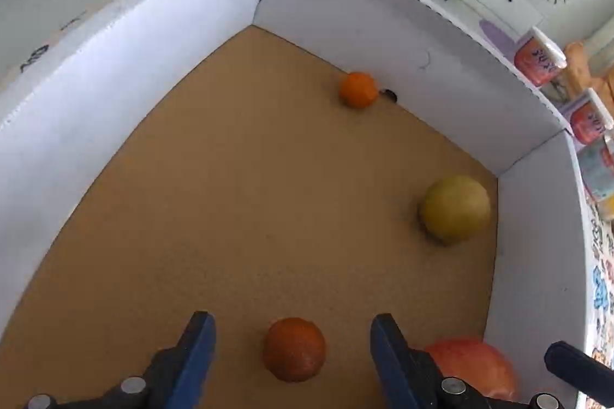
Viewed from the camera, which direction does the small orange at <357, 89> move if it trades places with the red apple at <477, 364>: right or left?
[A] left
[B] right

[B] right

If the box drawn around the dark orange fruit at <293, 348> is expanded until it covers the yellow-green fruit at <455, 209> too, which vertical edge of the box stays where it was, the left or right one?
[A] left
[B] right

[A] left

If a scanner bar swept this photo starting at its right side, which would it pass over sooner, the dark orange fruit at <293, 348> or the yellow-green fruit at <455, 209>?
[A] the yellow-green fruit
[B] the dark orange fruit

[A] the yellow-green fruit

If this shot were printed on clear film and looked at from the front, would the red apple at <477, 364> appear on the left or right of the small orange at <357, 89>?
[A] right
[B] left

[A] right

